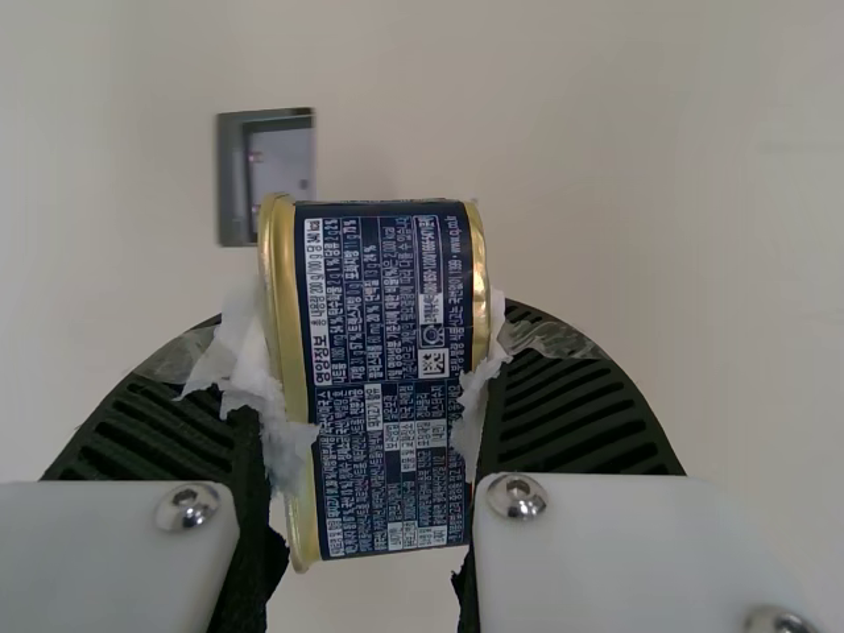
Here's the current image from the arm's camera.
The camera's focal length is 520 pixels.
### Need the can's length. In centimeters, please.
about 8.0cm

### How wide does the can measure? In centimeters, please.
about 4.1cm

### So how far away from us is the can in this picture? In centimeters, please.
about 10.6cm

